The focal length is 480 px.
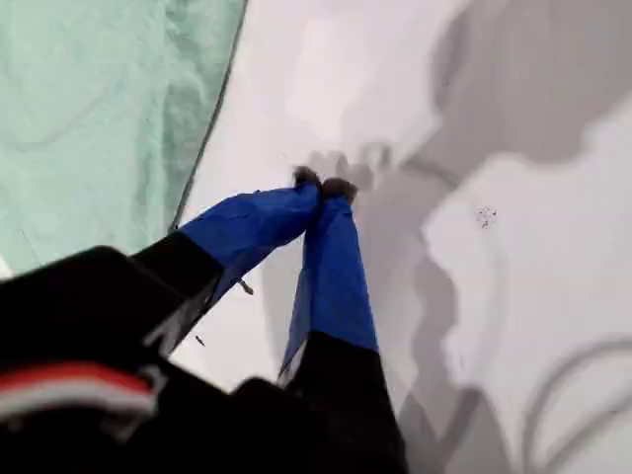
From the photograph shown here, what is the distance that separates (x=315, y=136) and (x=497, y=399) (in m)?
0.12

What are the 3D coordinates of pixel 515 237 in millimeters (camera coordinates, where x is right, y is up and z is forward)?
(68, 0, 164)

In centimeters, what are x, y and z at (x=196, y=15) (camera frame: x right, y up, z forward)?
(-5.1, 9.6, 21.2)

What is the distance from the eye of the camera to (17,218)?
0.29 meters

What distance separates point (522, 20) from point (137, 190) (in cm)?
18.5

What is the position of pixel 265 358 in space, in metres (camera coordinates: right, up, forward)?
(-0.022, -0.056, 0.221)

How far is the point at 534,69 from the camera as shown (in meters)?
0.16

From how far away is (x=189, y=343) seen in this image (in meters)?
0.24

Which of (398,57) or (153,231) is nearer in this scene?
(398,57)

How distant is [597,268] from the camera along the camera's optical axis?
153 millimetres

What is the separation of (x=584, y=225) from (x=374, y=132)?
78 mm

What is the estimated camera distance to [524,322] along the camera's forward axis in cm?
16.6

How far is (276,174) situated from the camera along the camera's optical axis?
0.677 ft

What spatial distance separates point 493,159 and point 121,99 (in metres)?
0.18

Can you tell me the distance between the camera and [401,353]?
188 millimetres

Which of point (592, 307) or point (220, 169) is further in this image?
point (220, 169)

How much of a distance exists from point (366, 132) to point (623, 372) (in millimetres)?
117

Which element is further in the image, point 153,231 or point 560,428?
point 153,231

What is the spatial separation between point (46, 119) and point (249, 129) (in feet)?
0.45

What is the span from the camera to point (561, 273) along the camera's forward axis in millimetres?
158

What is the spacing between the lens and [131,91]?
23.5cm
